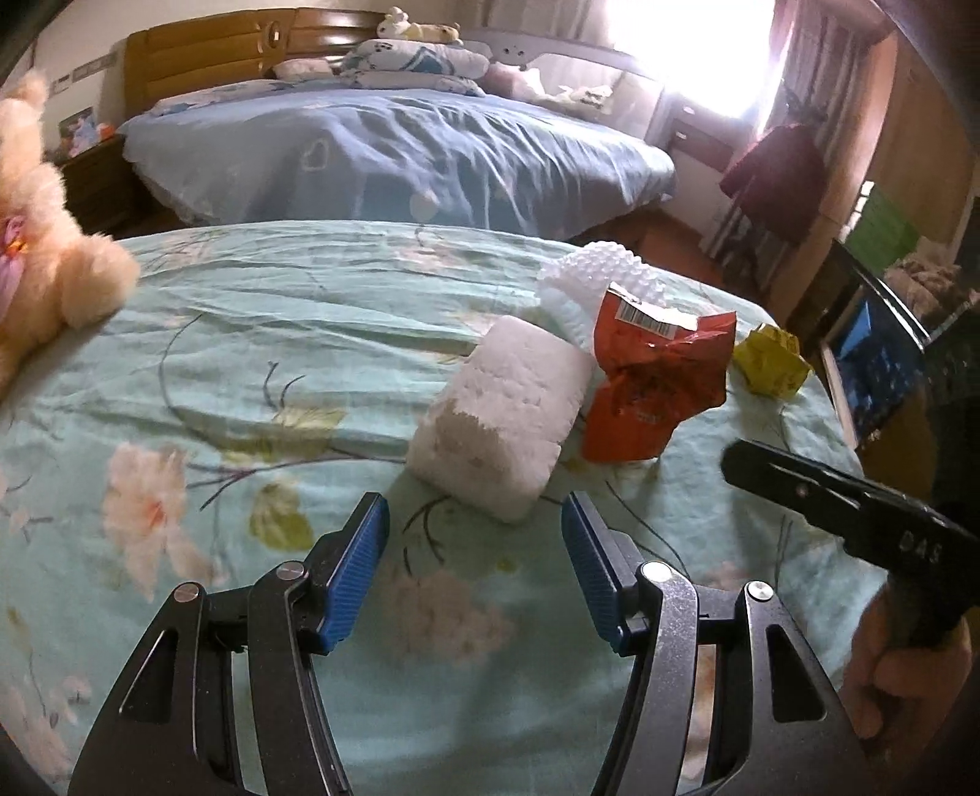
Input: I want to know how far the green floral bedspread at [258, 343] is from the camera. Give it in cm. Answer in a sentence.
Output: The green floral bedspread at [258, 343] is at a depth of 16.5 centimeters.
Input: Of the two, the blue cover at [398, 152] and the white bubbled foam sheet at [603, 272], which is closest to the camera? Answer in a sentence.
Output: Between the white bubbled foam sheet at [603, 272] and the blue cover at [398, 152], the nearer to the camera turns out to be the white bubbled foam sheet.
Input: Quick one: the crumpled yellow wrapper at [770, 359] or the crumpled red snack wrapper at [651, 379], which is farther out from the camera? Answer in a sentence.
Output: From the camera's viewpoint, the farther of the crumpled red snack wrapper at [651, 379] and the crumpled yellow wrapper at [770, 359] is the crumpled yellow wrapper.
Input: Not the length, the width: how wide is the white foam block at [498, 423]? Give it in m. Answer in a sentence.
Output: The width of the white foam block at [498, 423] is 0.045 meters.
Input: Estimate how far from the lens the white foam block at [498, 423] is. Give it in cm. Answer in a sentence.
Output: The white foam block at [498, 423] appears at a camera distance of 12.5 centimeters.
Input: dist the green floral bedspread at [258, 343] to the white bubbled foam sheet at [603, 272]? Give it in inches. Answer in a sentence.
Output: The green floral bedspread at [258, 343] and the white bubbled foam sheet at [603, 272] sit about 7.0 inches from each other.
